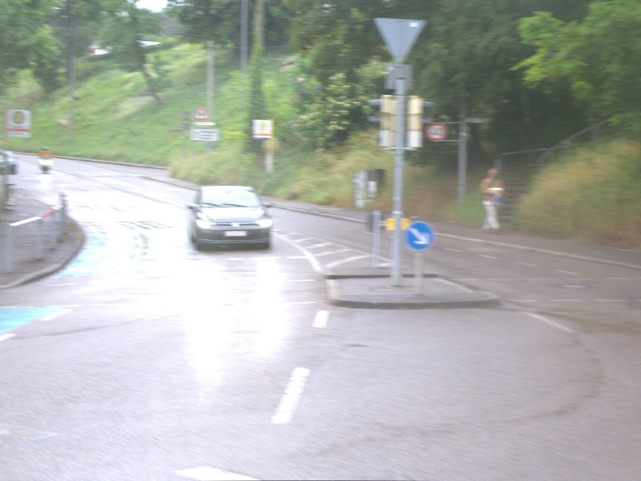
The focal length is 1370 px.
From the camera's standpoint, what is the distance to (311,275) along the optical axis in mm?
24332

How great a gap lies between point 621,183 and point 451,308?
18691 mm

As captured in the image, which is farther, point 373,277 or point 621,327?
point 373,277

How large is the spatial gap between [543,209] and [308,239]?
759 cm

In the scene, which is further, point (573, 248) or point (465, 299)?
point (573, 248)

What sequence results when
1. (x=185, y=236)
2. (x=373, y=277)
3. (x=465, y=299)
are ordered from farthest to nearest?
(x=185, y=236)
(x=373, y=277)
(x=465, y=299)

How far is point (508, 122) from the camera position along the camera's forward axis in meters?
45.6

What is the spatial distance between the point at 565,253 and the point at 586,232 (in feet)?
15.6

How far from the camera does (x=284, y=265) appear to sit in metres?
26.4

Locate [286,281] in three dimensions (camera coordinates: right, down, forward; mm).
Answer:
(-579, 694, 23059)

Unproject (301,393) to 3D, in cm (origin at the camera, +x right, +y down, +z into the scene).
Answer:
(-15, 120, 1082)

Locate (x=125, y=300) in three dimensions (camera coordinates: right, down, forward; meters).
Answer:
(-2.88, 0.88, 20.26)

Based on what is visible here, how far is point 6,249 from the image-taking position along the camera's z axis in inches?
1135

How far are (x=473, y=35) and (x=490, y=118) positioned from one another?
4.15 metres

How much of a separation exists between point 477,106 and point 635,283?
938 inches

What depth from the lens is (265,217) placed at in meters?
31.5

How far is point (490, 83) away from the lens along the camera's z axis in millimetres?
42937

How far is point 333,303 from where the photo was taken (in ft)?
62.9

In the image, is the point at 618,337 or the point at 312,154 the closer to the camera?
the point at 618,337

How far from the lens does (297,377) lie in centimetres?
1171

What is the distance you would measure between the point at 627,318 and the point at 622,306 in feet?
6.83

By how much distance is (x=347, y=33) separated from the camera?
1977 inches

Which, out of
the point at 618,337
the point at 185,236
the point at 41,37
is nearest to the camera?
the point at 618,337
